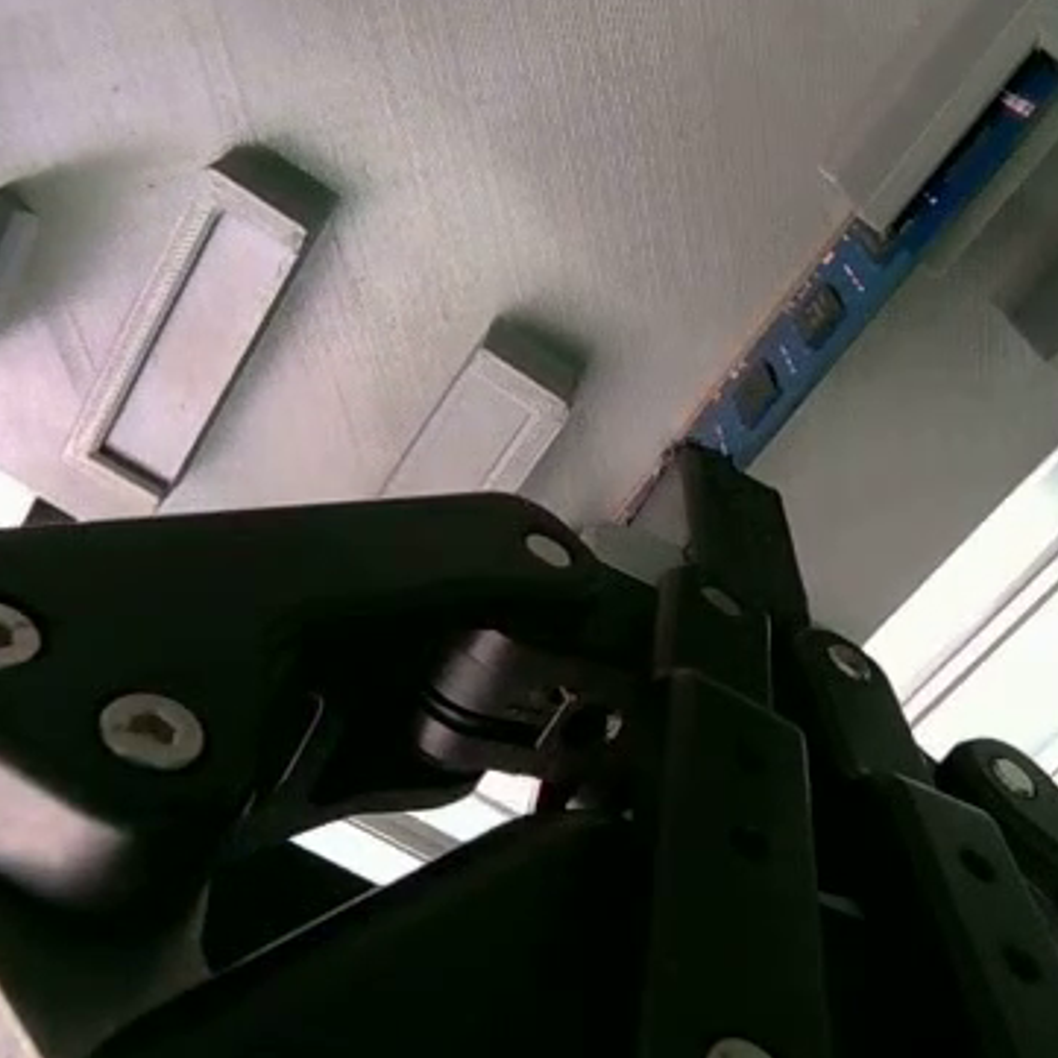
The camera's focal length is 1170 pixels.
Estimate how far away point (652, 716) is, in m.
0.104
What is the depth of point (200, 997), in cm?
6.7
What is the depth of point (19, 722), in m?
0.072
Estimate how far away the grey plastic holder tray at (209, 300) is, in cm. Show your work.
Actual span ~ 6.0 cm
Edges: (110, 481), (283, 161)
Apparent span = sqrt((283 - 110)**2 + (481 - 161)**2) = 364 px
Distance from the camera = focal length * actual span / apparent span = 1170 * 6.0 / 364 = 19.3 cm
